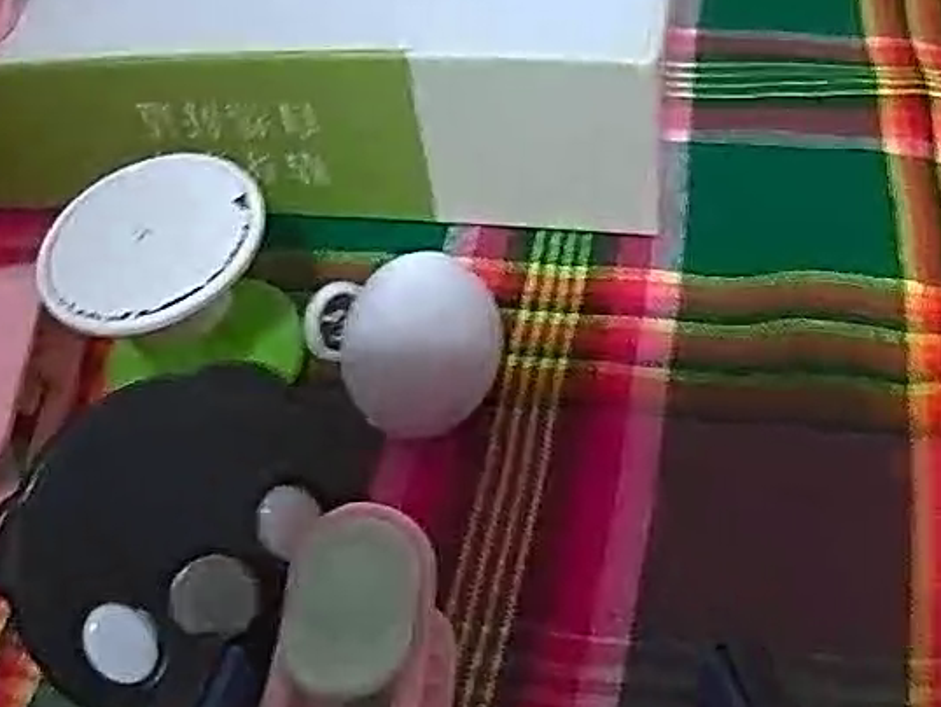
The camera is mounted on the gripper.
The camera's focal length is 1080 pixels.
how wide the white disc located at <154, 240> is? Close to 3.4 centimetres.
